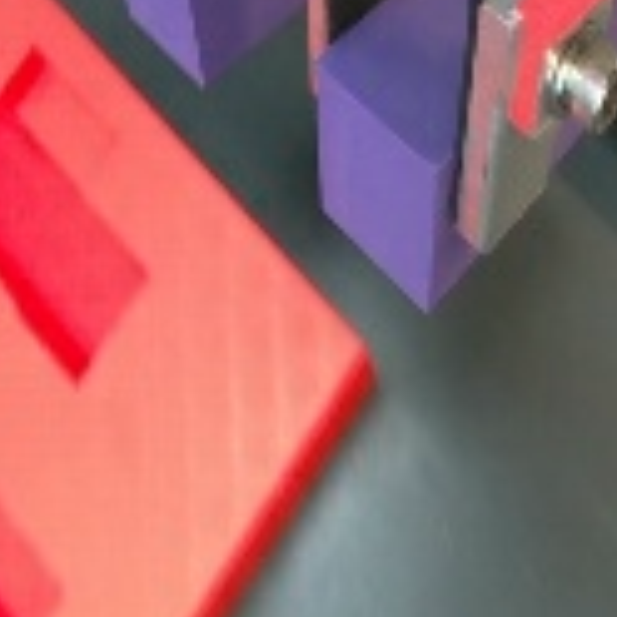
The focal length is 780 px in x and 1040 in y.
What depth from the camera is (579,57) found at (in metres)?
0.11

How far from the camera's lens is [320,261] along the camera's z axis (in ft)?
0.97

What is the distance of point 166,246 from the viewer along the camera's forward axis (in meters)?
0.25

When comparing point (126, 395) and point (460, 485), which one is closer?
point (126, 395)

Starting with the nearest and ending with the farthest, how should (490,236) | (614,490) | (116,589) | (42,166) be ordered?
(490,236), (116,589), (614,490), (42,166)

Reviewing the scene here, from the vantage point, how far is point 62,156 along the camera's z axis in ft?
0.88

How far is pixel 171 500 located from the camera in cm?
23.5

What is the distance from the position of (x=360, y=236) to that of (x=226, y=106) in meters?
0.16

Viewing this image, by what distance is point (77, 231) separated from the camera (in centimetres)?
30.1

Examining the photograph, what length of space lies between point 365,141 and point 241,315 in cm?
9.9

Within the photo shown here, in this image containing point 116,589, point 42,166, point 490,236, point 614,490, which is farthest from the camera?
point 42,166

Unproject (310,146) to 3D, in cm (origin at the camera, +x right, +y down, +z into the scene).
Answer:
(0.1, -4.7, 30.3)

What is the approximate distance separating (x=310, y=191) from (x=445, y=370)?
0.239ft

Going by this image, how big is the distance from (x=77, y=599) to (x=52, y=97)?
12.5 centimetres

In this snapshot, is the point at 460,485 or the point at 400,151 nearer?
the point at 400,151

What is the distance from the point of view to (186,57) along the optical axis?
19.9 centimetres

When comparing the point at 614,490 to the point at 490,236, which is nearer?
the point at 490,236

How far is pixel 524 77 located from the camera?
0.12m

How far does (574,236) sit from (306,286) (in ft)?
0.36

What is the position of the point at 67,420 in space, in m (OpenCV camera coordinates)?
(-0.073, 0.025, 0.244)

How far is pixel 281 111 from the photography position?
0.31m

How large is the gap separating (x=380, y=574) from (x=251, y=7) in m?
0.15

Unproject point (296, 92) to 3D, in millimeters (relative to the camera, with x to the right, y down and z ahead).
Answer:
(-4, -64, 308)
